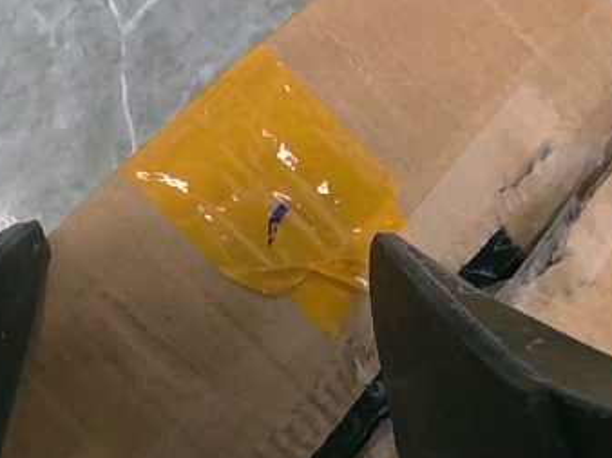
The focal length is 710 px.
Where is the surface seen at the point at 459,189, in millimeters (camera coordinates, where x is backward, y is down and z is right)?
(-182, -10, 38)

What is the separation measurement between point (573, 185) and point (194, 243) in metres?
0.100

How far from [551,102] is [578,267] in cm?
4.3

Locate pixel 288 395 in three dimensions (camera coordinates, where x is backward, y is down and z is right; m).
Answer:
(-0.165, 0.037, -0.004)

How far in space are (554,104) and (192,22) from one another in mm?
212

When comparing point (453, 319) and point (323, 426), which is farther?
point (323, 426)

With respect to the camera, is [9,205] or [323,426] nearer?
[323,426]

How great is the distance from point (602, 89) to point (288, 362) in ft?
0.367

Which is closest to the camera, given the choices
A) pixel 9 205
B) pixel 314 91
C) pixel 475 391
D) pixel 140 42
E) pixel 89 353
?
pixel 475 391

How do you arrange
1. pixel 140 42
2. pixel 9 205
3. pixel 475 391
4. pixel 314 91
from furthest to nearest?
pixel 140 42, pixel 9 205, pixel 314 91, pixel 475 391

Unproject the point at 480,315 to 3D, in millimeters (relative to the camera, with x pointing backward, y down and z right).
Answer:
(-103, 12, 24)

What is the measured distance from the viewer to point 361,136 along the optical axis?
17.7 cm

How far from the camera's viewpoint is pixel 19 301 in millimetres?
133

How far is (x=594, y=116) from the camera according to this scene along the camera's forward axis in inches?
7.65

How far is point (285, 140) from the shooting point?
17.0 cm

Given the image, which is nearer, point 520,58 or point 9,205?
point 520,58

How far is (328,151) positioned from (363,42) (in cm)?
3.1

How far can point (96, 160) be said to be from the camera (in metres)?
0.327

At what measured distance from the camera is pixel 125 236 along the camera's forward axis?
155 millimetres

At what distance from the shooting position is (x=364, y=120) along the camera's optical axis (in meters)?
0.178

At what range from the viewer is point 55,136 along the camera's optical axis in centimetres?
32.1

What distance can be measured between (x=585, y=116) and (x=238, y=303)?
105mm

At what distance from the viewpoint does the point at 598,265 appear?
0.191m
